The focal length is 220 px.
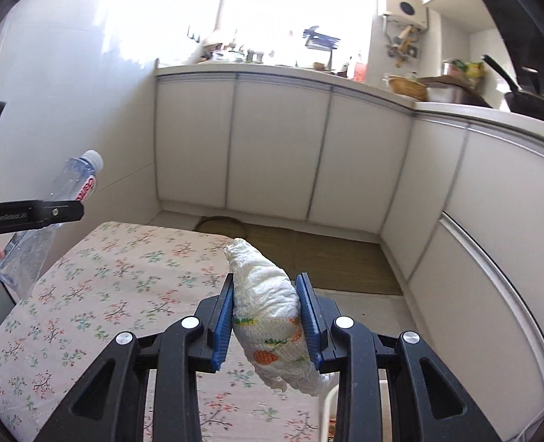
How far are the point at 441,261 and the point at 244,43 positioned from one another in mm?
1677

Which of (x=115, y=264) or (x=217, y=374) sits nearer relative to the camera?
(x=217, y=374)

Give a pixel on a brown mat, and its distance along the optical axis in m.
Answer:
(327, 254), 1.015 m

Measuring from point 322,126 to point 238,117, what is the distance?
36.0cm

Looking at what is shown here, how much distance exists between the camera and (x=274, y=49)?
121.1 cm

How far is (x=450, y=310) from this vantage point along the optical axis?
46.6cm

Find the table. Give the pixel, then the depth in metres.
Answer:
(90, 294), 0.319 metres

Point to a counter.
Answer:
(454,108)

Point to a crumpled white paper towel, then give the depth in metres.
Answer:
(265,297), 0.098 metres

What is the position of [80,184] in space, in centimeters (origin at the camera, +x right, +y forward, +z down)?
(-18.9, 16.0, -3.8)

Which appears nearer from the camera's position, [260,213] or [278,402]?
[278,402]

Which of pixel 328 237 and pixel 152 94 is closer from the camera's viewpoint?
pixel 152 94

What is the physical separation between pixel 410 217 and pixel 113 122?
1.24 meters

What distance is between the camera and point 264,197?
1.05 meters

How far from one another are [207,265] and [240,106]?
0.71 meters

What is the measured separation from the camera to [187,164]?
1.01m

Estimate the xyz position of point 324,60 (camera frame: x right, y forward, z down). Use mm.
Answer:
(311, 1038, -931)

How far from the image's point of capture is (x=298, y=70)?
0.76 metres

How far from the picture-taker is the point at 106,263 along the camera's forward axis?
39.7 cm

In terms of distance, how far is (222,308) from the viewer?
86 mm

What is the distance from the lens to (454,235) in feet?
1.70
